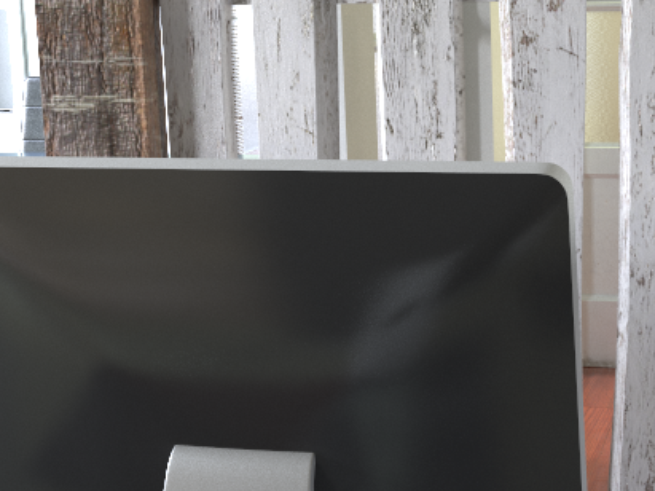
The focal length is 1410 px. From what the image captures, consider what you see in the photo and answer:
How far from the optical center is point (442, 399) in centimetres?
97

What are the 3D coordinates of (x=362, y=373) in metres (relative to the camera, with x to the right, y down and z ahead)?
(0.02, 0.09, 0.97)

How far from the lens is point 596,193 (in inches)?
174

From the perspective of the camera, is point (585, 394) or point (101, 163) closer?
point (101, 163)

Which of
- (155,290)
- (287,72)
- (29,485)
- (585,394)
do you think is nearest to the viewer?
(155,290)

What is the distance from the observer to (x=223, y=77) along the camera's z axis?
221 centimetres

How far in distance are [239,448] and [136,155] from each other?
1.27 meters

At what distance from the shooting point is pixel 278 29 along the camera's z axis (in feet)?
7.09

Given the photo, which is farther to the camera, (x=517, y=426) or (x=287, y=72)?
(x=287, y=72)

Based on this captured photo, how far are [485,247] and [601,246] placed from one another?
3608 millimetres

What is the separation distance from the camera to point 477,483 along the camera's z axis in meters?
0.99

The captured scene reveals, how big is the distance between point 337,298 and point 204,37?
1304 mm

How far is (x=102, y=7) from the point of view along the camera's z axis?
7.22 feet

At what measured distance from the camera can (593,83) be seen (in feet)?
14.2

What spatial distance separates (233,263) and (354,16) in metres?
1.55

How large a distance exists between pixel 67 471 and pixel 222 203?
26 cm

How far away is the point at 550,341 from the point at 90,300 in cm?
33

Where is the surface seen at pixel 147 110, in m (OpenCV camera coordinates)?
(-0.27, -0.21, 2.22)

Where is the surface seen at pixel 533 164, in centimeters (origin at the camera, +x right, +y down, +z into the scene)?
(13, -5, 92)

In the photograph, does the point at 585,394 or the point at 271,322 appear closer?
the point at 271,322

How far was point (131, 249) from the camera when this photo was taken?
39.6 inches

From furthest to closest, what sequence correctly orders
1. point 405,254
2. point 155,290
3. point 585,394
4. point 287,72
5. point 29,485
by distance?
point 585,394 → point 287,72 → point 29,485 → point 155,290 → point 405,254

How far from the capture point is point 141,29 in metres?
2.19
